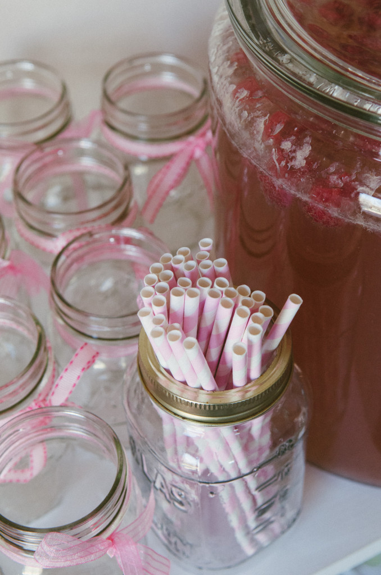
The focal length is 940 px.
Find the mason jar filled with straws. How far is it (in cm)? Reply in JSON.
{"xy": [217, 418], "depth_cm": 43.2}
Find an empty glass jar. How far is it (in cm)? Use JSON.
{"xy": [163, 141], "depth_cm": 63.2}
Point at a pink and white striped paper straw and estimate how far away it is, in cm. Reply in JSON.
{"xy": [229, 343], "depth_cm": 42.7}
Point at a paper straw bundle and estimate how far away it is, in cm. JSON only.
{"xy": [212, 319], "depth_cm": 43.1}
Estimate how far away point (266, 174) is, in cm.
44.9
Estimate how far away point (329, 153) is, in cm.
42.7
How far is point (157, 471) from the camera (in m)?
0.50
